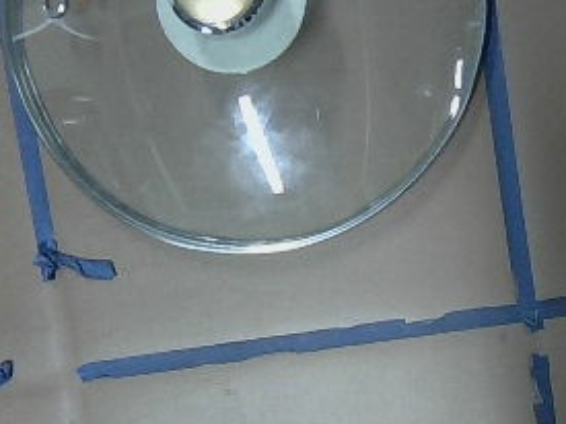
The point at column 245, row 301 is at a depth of 19 inches.
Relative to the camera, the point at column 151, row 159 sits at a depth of 20 inches.
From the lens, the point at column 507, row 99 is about 18 inches away.
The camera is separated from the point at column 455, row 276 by 19 inches.
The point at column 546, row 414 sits 18 inches from the camera.
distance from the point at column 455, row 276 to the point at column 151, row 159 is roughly 7 inches
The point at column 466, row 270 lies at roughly 18 inches from the camera.
